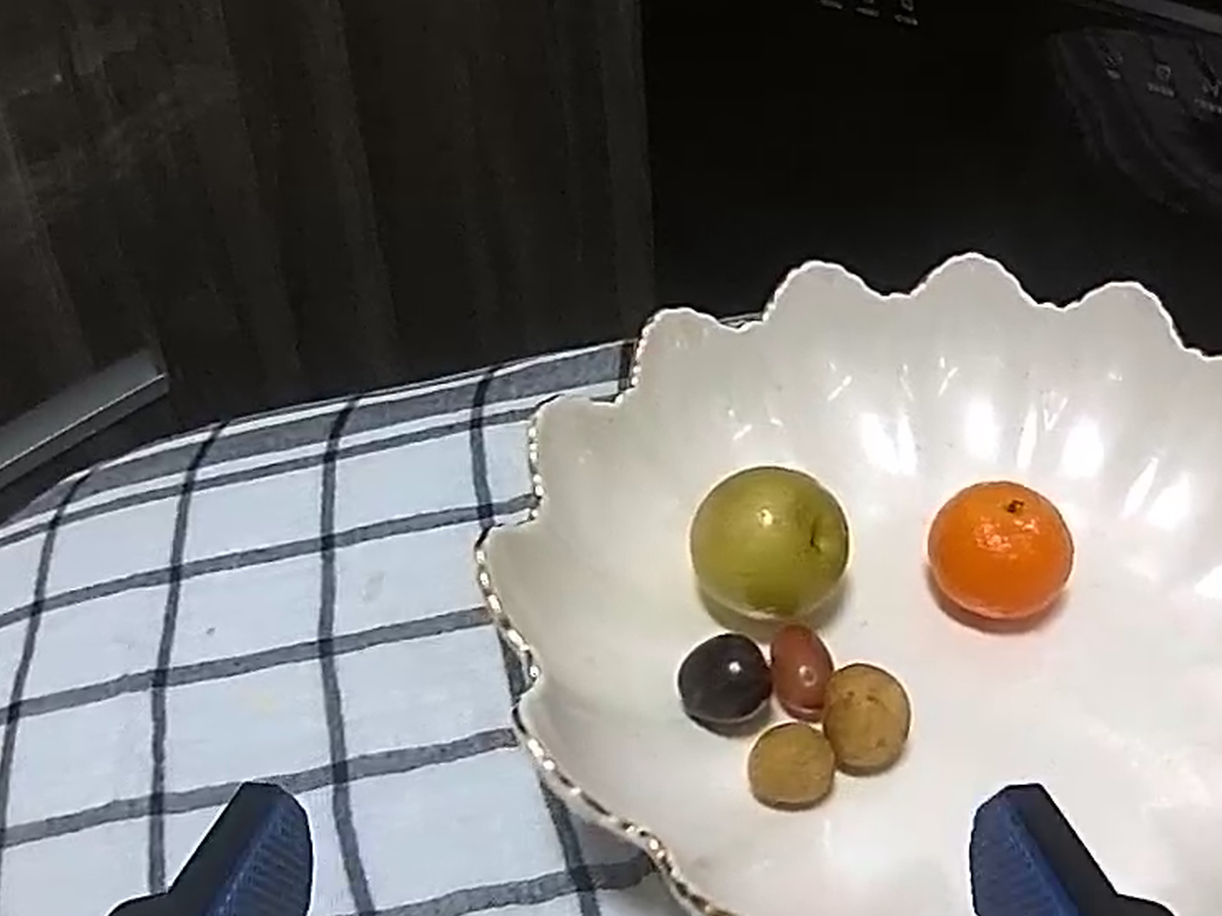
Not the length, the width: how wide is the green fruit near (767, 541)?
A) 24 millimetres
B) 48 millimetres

B) 48 millimetres

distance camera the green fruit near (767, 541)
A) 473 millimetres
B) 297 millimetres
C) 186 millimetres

B) 297 millimetres

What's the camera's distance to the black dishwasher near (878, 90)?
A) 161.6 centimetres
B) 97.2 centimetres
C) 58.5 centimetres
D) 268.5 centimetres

C) 58.5 centimetres

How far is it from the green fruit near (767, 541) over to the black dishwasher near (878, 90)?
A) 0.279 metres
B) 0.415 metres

B) 0.415 metres

